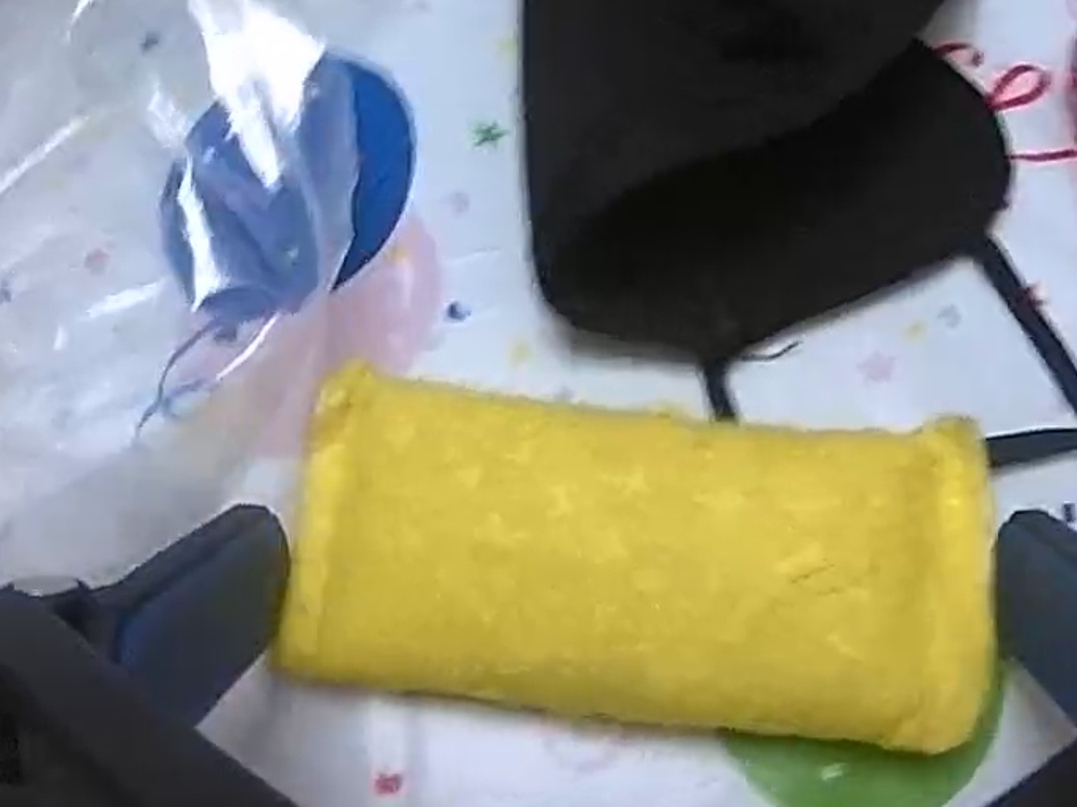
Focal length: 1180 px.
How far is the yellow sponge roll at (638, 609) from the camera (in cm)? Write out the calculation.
True size ≈ 4.0 cm
Edge pixels: (627, 729), (657, 408)
Size in pixels = √((657 − 627)² + (729 − 408)²) = 322 px
Distance from the camera = focal length × true size ÷ size in pixels = 1180 × 4.0 ÷ 322 = 14.7 cm
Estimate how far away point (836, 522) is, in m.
0.137
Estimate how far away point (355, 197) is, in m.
0.188
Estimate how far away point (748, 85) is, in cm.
16.1
